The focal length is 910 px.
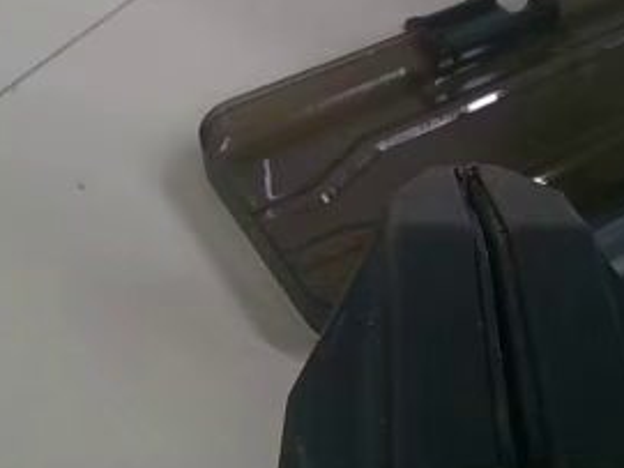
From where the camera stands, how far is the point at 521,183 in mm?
85

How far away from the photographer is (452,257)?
0.073 metres

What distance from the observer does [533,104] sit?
0.823 feet

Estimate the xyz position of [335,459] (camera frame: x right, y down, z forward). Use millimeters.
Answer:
(2, 15, 62)

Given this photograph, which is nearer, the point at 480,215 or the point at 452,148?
the point at 480,215

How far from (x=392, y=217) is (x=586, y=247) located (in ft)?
0.058

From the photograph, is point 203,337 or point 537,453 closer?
point 537,453

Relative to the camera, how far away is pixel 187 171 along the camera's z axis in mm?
244

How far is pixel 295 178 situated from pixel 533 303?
0.556ft

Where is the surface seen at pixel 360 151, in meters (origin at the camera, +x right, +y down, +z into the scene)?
(0.013, -0.022, 0.241)

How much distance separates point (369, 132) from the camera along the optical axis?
245mm

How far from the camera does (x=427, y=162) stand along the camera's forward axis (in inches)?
9.33

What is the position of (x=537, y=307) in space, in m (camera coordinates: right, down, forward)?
(0.017, 0.005, 0.067)

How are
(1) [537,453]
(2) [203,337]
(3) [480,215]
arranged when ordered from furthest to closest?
(2) [203,337] > (3) [480,215] > (1) [537,453]

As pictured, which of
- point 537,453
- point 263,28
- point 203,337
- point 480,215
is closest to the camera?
point 537,453

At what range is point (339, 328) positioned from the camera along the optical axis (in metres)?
0.074

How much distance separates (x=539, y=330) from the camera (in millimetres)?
65

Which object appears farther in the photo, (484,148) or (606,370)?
(484,148)

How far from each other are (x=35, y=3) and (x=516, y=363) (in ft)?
0.866

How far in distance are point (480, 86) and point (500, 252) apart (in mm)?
191

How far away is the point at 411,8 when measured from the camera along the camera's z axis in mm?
286

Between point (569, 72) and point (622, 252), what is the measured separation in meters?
0.074

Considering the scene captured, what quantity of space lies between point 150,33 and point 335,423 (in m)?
0.235
